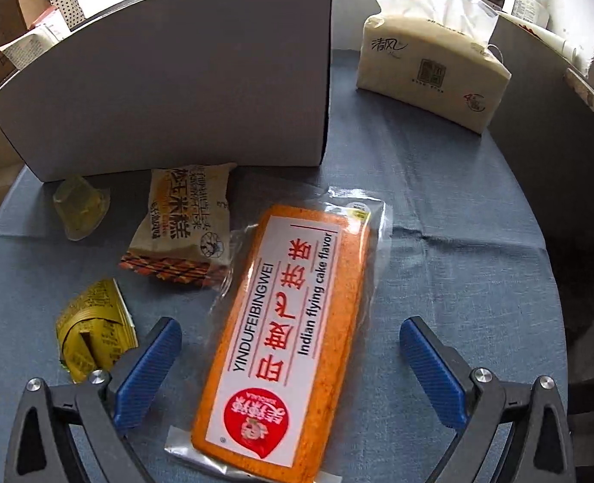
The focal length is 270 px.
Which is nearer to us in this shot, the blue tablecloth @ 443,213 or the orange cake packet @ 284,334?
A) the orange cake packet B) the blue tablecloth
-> A
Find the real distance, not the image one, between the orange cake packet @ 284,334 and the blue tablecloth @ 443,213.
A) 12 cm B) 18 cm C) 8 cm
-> A
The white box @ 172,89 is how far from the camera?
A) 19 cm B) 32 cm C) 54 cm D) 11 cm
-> D
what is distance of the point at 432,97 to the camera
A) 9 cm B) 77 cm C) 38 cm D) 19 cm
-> D
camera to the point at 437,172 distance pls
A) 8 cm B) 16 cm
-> B
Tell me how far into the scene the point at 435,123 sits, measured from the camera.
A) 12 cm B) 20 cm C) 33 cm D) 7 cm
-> B
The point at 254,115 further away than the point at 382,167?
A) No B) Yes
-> A
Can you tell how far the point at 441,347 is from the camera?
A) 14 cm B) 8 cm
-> B
